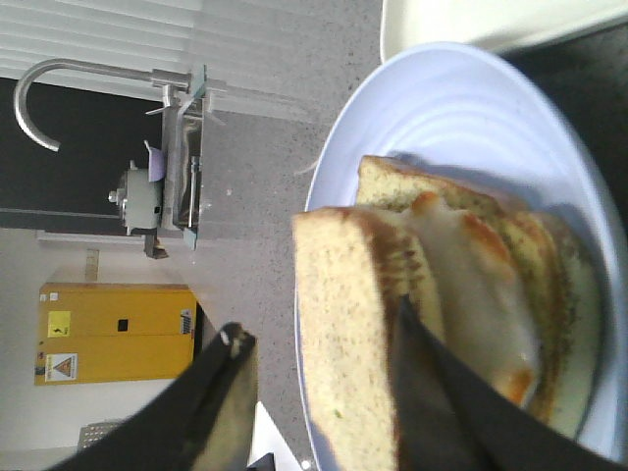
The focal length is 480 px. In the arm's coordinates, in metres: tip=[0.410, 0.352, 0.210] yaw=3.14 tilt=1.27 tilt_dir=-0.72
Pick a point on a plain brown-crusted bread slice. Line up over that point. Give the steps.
Plain brown-crusted bread slice: at (356, 254)
Spot straight below the gripper: (520, 358)
Error right in the picture ~ -0.023 m
Error up in the picture ~ 0.033 m
Picture right, in the arm's axes = (cos(yaw), sin(yaw)) = (cos(3.14), sin(3.14)) = (-1.000, 0.002)
Picture up, in the arm's axes = (-sin(yaw), cos(yaw)) = (-0.002, -1.000)
Move = error right * picture right + error up * picture up = -0.023 * (-1.000, 0.002) + 0.033 * (-0.002, -1.000) = (0.023, -0.033) m
Target = tip + move = (0.410, 0.352) + (0.023, -0.033) = (0.433, 0.319) m
Distance to move = sqrt(0.023**2 + (-0.033)**2) = 0.040 m
Already lined up (within 0.02 m)? 0.040 >= 0.02, so no
